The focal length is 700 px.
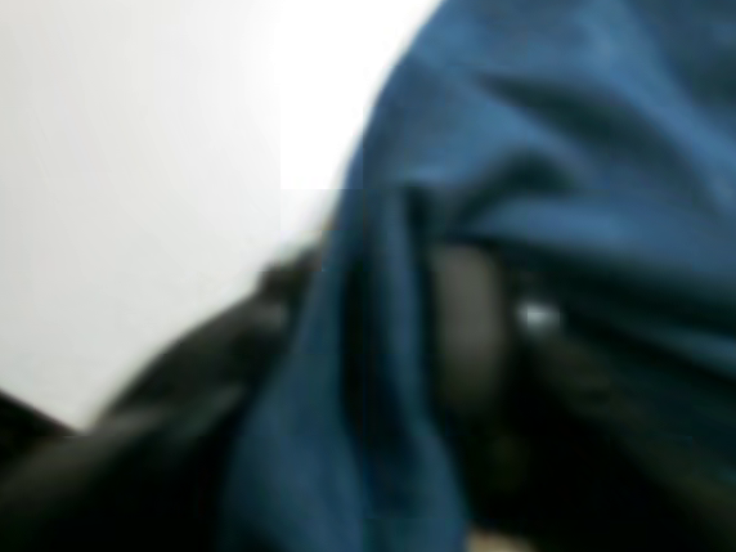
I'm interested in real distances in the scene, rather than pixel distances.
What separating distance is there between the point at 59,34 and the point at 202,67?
28mm

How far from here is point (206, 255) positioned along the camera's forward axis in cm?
13.9

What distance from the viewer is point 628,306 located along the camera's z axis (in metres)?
0.124

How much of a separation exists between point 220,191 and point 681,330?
9.2cm

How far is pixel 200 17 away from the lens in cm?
15.0

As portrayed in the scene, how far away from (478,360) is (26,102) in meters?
0.103

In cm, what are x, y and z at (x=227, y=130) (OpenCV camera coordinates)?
(-2.9, -2.9, 14.6)

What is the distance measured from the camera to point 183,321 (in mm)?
136

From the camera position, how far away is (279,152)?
0.147 m

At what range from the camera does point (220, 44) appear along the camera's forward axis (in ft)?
0.491

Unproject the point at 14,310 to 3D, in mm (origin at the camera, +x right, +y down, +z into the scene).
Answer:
(-66, 7, 131)

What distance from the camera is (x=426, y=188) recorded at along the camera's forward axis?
0.377 ft

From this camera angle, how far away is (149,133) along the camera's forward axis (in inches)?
5.62

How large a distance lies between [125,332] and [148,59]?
0.056 meters

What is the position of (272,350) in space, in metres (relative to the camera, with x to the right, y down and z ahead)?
(-0.013, 0.010, 0.092)

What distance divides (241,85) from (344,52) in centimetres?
2.3

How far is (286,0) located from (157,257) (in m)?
0.062

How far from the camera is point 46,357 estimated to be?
0.428 feet
